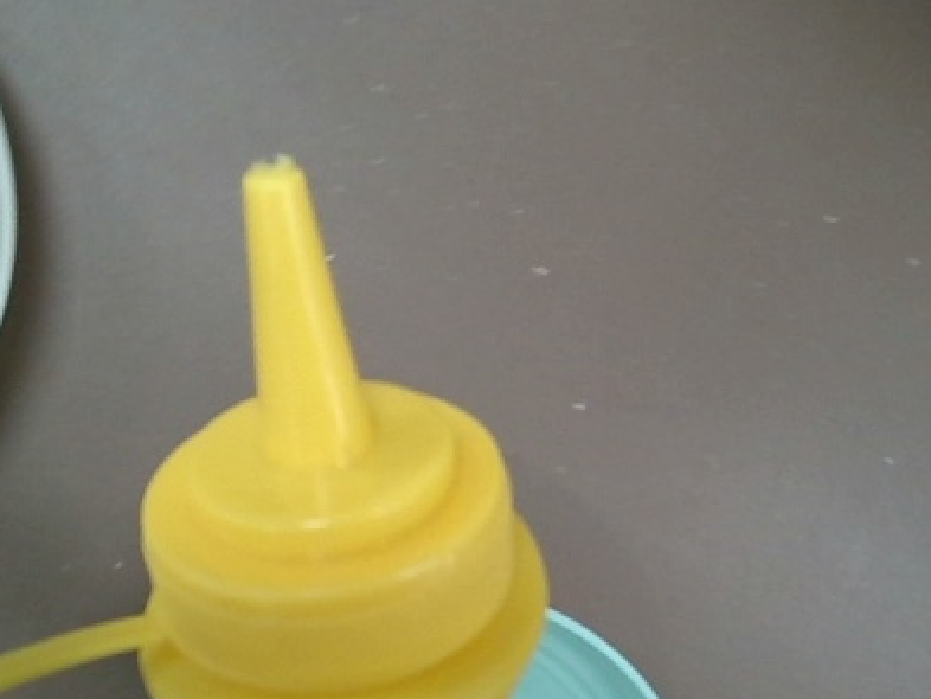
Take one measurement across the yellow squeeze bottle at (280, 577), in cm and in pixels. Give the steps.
Actual size ≈ 4.2 cm
Edges: (143, 534), (529, 656)
Size in pixels = √((529 - 143)² + (656 - 534)²) = 405 px
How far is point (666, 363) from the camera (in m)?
0.315
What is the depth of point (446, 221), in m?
0.295
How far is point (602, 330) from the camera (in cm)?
30.9
